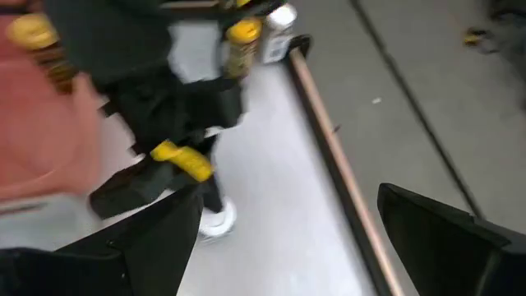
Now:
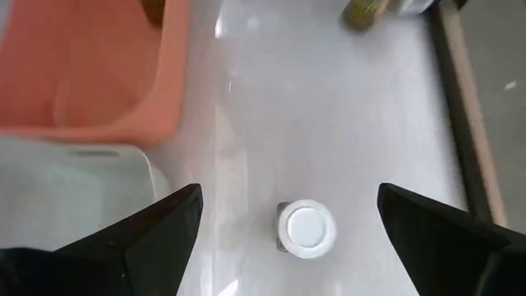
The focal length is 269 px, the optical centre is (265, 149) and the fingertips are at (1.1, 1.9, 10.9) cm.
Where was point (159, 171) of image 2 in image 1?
[86, 216]
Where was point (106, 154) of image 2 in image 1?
[33, 207]
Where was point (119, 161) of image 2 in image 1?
[46, 213]
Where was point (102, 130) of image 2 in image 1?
[28, 186]
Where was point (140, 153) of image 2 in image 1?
[69, 202]
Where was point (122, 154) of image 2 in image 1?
[50, 205]
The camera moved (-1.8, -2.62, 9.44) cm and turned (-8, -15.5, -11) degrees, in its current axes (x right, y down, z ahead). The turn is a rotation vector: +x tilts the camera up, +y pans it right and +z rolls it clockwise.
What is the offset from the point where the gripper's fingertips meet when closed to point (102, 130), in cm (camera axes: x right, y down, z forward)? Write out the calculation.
In image 1: (28, 186)
Lens distortion: small
Corrected for the turn = (28, 186) rotated by (8, 15.5, 11) degrees = (135, 113)
Shift in x = 135 − 102 = 33 px
Pixels from centre = 135 − 265 = -130 px
Depth = (focal length × move right − pixels from centre × move ahead) ÷ shift = (269 × (-1.8) − (-130) × 9.44) ÷ 33 = (-484.2 − (-1227.2)) ÷ 33 = 743 ÷ 33 = 22.5 cm
Right of the camera ≈ -13.8 cm
Down from the camera ≈ -1.6 cm
Offset = (right, down, depth) − fingertips = (-13.8, -1.6, 22.5) − (1.1, 1.9, 10.9) = (-14.9, -3.5, 11.6) cm
Between the fingers? no
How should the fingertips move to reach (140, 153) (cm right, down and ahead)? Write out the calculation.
In image 1: (69, 202)
Lens distortion: small, but there's too little parallax to triangulate reliably
Estimated depth ≈ 25.1 cm
Right of the camera = (x − centre x) × depth ÷ focal length = (140 − 265) × 25.1 ÷ 269 = -11.7 cm
Down from the camera = (y − centre y) × depth ÷ focal length = (153 − 149) × 25.1 ÷ 269 = 0.4 cm
Offset = (right, down, depth) − fingertips = (-11.7, 0.4, 25.1) − (1.1, 1.9, 10.9) = (-12.8, -1.5, 14.2) cm
Between the fingers? no
